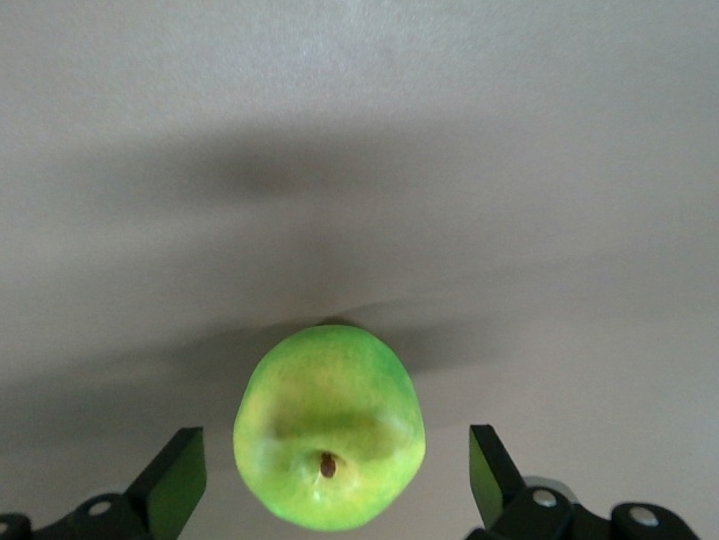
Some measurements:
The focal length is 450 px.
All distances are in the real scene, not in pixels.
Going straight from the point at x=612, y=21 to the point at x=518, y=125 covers 5.4 centimetres.
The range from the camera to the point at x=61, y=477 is 24.1 centimetres.
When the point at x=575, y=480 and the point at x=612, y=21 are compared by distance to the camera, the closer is the point at x=612, y=21.
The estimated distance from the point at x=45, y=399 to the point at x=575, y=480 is 29.9 centimetres.
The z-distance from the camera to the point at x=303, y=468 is 17.6 centimetres.
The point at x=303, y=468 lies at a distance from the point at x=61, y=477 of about 15.6 centimetres.
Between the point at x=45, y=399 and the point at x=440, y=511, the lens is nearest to the point at x=45, y=399.
